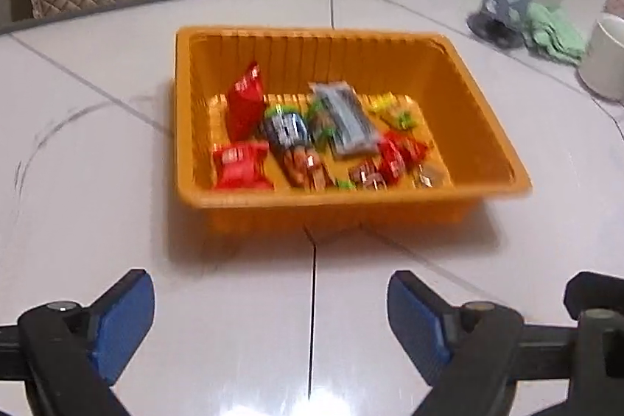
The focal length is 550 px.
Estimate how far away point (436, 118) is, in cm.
53.3
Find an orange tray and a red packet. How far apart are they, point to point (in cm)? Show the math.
Orange tray: pixel (477, 93), depth: about 48.6 cm
Red packet: pixel (239, 167), depth: about 44.0 cm
Offset in the image plane: about 22.7 cm
Depth offset = 48.6 - 44.0 = 4.6 cm
Distance = sqrt(offset in the image plane^2 + depth offset^2) = sqrt(22.7^2 + 4.6^2) = 23.2 cm
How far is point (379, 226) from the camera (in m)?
0.451
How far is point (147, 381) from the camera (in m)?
0.337
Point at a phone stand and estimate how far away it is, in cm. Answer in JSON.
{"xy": [503, 5], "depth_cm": 65.6}
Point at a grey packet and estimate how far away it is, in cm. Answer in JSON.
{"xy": [342, 117], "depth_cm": 50.3}
